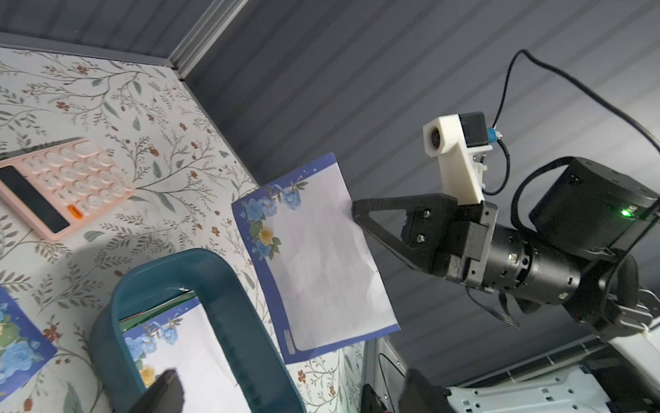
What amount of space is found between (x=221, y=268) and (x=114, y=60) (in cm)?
41.1

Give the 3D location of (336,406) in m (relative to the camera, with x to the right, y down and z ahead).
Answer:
(0.006, 0.301, 0.526)

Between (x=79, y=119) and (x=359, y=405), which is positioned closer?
(x=79, y=119)

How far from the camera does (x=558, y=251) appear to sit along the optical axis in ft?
0.984

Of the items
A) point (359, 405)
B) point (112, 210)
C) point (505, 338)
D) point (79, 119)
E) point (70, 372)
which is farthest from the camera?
point (505, 338)

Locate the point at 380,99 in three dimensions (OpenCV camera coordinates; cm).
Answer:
(9.9, -20.8, 68.5)

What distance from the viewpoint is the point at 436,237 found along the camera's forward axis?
29.5cm

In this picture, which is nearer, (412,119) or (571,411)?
(571,411)

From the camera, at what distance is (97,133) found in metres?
0.391

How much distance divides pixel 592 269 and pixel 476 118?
0.501 feet

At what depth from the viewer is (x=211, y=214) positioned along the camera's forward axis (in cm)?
50.8

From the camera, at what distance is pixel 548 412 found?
457 millimetres

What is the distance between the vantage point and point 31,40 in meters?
0.386

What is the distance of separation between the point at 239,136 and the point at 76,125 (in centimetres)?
40.3

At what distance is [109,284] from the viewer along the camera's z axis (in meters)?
0.308

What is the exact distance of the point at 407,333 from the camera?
0.827 meters

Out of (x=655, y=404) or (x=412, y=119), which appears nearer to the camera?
(x=655, y=404)

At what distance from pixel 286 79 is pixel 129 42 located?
316 millimetres

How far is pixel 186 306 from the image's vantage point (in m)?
0.364

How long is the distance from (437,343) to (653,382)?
1.547ft

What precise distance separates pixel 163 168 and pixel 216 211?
10.6cm

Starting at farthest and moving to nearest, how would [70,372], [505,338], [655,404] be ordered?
[505,338]
[655,404]
[70,372]

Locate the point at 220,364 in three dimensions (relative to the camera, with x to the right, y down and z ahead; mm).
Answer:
(-132, 175, 370)
